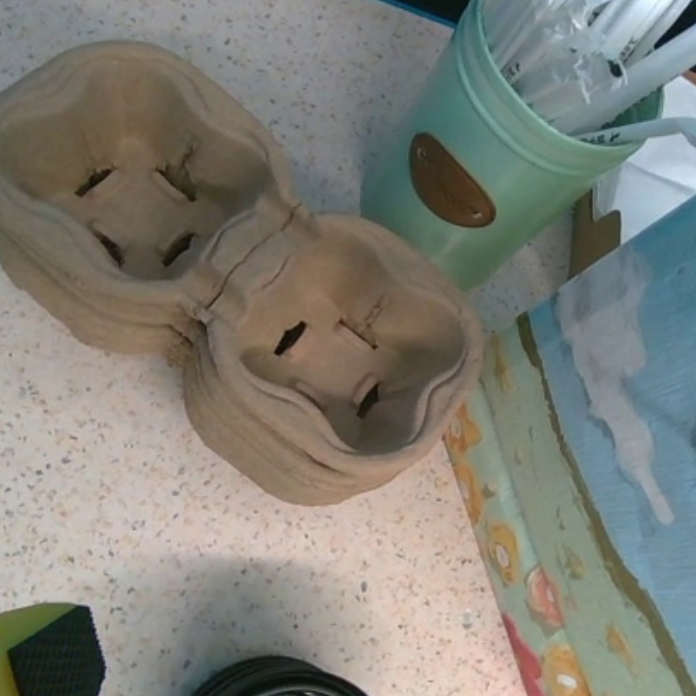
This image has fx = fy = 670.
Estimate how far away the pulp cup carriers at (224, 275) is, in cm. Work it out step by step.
Real size ≈ 21.3 cm
Endpoints: (2, 91), (432, 447)
Size in pixels = √((432 - 2)² + (447 - 91)²) = 558 px
Distance from the camera = focal length · real size / size in pixels = 670 · 21.3 / 558 = 25.6 cm
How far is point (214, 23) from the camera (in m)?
0.42
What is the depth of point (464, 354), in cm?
29.7
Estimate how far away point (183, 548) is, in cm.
33.1
